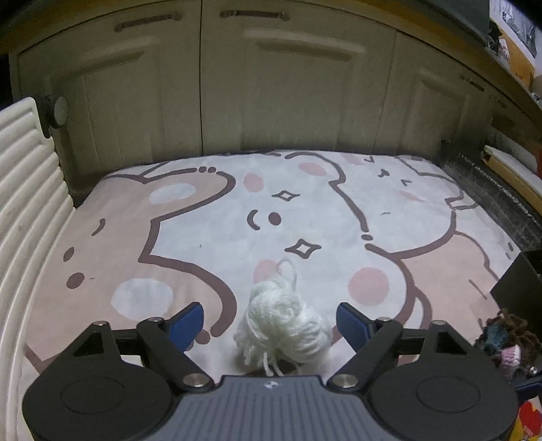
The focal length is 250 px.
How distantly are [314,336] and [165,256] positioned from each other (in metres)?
0.17

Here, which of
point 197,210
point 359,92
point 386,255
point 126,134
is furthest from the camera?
point 359,92

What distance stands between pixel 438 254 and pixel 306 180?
0.21 metres

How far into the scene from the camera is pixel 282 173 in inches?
14.71

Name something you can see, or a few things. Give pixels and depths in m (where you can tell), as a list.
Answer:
- white yarn ball (283, 323): 0.147 m
- cartoon bear mat (210, 244): 0.257 m
- white ribbed panel (24, 210)
- black box (521, 289)

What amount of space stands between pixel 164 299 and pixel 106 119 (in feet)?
1.13

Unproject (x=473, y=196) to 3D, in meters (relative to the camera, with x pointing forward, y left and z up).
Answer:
(0.410, -0.448, 0.110)

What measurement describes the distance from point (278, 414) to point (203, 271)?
19.6cm

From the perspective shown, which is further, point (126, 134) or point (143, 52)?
point (126, 134)

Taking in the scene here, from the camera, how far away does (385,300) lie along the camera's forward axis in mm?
215

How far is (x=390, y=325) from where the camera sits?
0.09 metres

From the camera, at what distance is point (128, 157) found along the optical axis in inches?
15.08

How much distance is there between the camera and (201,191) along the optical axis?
32.7 cm

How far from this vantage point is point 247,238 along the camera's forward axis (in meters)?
0.27

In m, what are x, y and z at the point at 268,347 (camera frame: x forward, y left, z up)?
(0.149, 0.001, -0.063)

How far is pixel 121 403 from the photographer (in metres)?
0.04

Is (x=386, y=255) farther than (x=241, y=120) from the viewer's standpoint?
No

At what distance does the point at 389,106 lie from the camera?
1.378 feet
